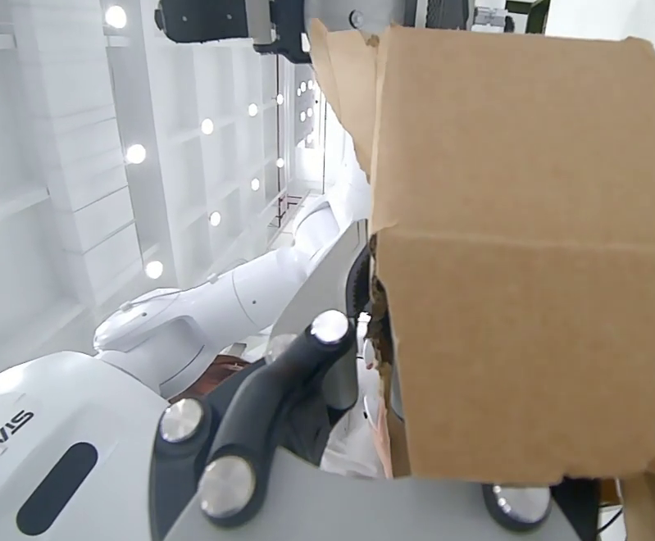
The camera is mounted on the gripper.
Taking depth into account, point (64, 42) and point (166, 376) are 4.84 m apart.
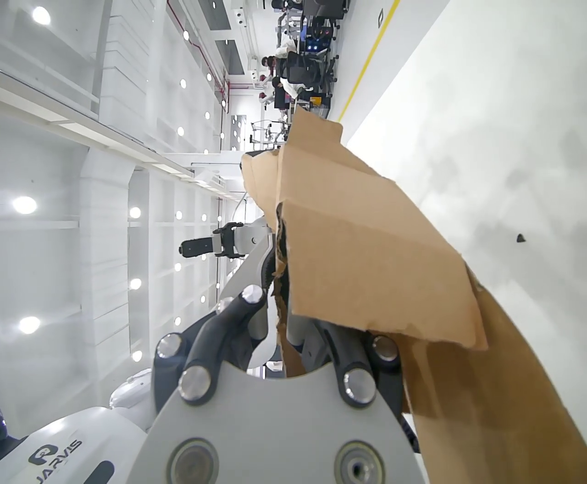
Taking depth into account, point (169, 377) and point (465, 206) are 0.29 m apart.
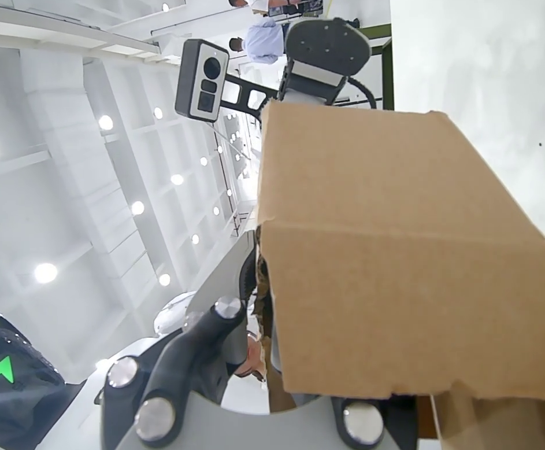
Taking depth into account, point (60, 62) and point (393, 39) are 5.28 m apart.
